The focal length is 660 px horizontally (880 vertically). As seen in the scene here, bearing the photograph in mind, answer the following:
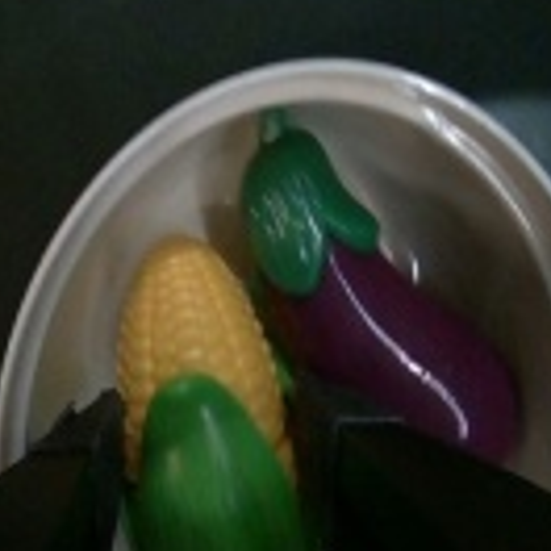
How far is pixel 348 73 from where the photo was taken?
12.6cm

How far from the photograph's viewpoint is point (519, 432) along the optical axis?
148 mm

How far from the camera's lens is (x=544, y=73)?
17.7 centimetres

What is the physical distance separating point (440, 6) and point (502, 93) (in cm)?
2.3

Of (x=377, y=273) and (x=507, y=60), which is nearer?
(x=377, y=273)

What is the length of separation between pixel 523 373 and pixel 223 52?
0.287 ft

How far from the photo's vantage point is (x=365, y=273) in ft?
0.46

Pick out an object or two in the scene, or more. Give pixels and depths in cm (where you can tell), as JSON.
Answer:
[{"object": "purple eggplant", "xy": [386, 323], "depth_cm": 13.9}, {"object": "white bowl", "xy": [498, 223]}, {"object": "corn", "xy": [198, 377]}]

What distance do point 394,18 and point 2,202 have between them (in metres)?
0.10

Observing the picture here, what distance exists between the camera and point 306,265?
0.14 m

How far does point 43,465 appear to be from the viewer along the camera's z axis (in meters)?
0.10

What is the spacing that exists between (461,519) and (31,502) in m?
0.06

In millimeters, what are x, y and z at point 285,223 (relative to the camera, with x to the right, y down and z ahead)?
(2, -8, 136)

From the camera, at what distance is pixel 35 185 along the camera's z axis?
6.13 inches

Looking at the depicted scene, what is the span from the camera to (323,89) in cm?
12.6

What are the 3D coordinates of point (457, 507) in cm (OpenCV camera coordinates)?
(2.4, 2.4, 9.2)
